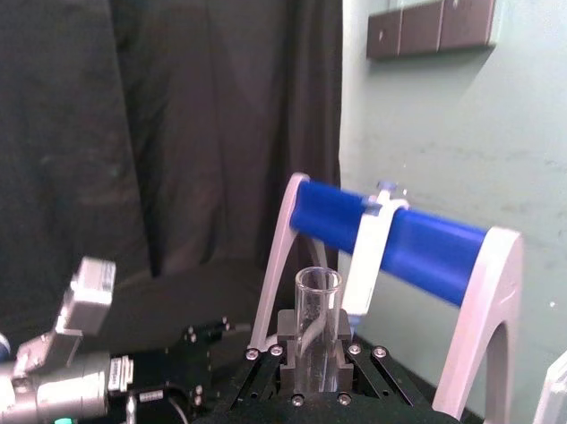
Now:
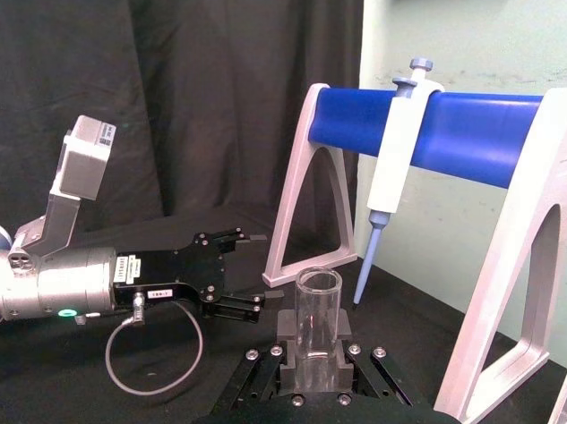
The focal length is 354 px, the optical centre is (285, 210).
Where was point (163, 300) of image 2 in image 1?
[154, 401]
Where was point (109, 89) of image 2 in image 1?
[102, 162]
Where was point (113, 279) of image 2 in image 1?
[107, 386]
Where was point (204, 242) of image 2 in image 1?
[193, 338]
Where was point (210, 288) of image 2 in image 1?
[199, 389]
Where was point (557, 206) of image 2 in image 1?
[504, 322]
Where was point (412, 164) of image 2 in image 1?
[382, 269]
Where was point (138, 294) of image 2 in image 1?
[130, 399]
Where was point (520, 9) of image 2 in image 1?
[480, 95]
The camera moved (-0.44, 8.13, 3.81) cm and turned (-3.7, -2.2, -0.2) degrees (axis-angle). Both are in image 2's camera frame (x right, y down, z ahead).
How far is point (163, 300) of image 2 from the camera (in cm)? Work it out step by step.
Same point in image 1: (154, 401)
Lens distortion: small
With the camera's turn undone = (154, 401) rotated by (3.7, 2.2, 0.2) degrees = (172, 370)
Shift in y = 370 - 300 = 70 px
Pixels from centre = 370 - 210 = 160 px
Depth = (focal length * move down - pixels from centre * move ahead) / shift = (354 * 8.13 - 160 * 3.81) / 70 = (2878.02 - 609.6) / 70 = 2268.42 / 70 = 32.4 cm
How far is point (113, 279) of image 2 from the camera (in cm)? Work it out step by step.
Same point in image 1: (107, 386)
Lens distortion: small
With the camera's turn undone = (107, 386) rotated by (3.7, 2.2, 0.2) degrees = (128, 355)
Shift in y = 355 - 279 = 76 px
Pixels from centre = 355 - 210 = 145 px
Depth = (focal length * move down - pixels from centre * move ahead) / shift = (354 * 8.13 - 145 * 3.81) / 76 = (2878.02 - 552.45) / 76 = 2325.57 / 76 = 30.6 cm
